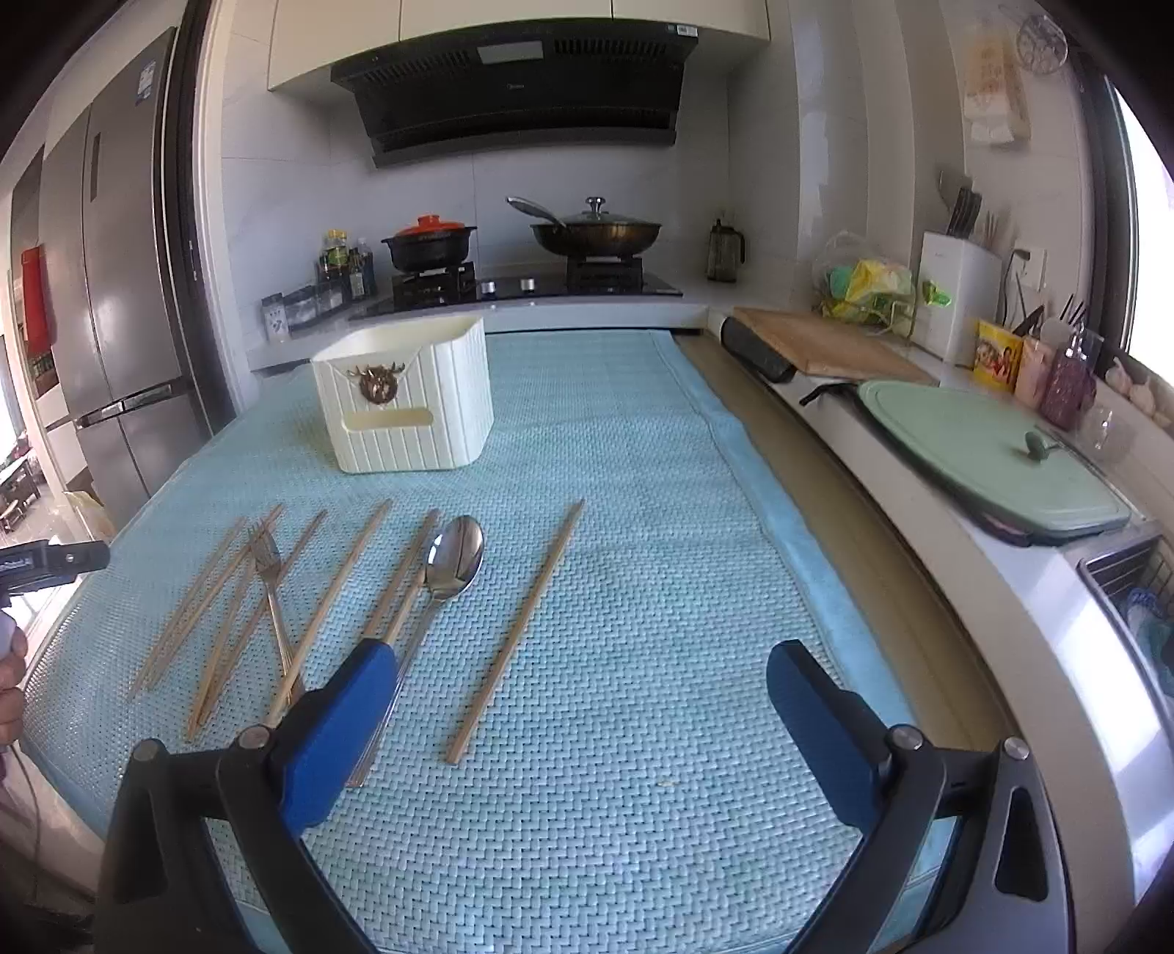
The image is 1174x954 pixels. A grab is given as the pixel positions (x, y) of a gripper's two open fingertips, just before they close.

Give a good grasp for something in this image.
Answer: [[416, 565], [497, 564]]

